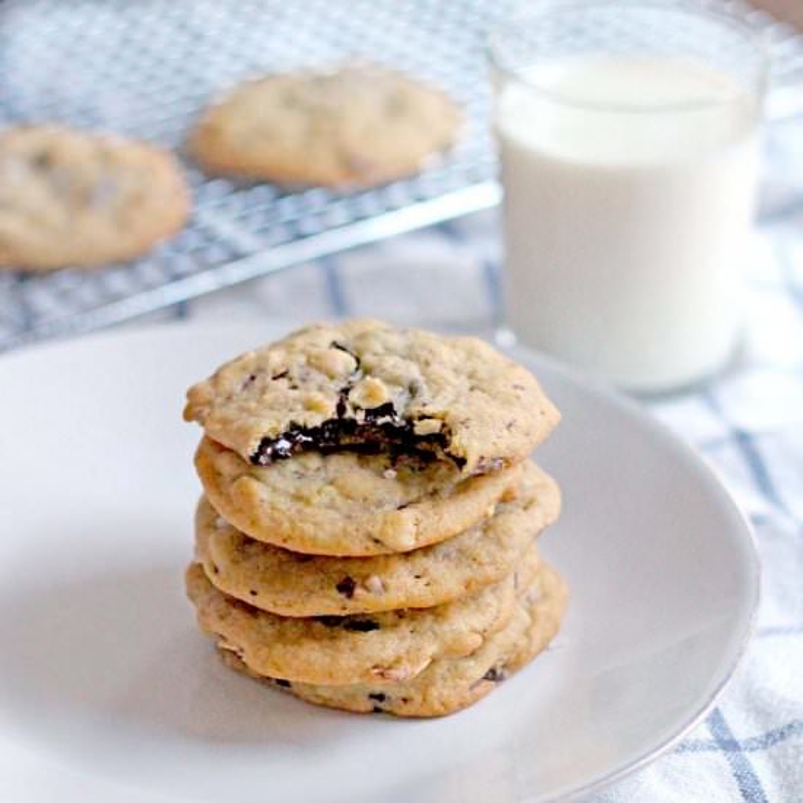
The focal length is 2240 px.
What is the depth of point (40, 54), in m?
0.80
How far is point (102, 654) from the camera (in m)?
0.49
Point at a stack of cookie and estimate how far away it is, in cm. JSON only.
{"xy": [374, 516], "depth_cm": 44.8}
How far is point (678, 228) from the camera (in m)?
0.61
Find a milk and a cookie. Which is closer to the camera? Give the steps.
Milk: at (628, 213), depth ≈ 60.4 cm
Cookie: at (374, 396), depth ≈ 46.5 cm
Compare the depths: 46.5 < 60.4
Closer to the camera: cookie
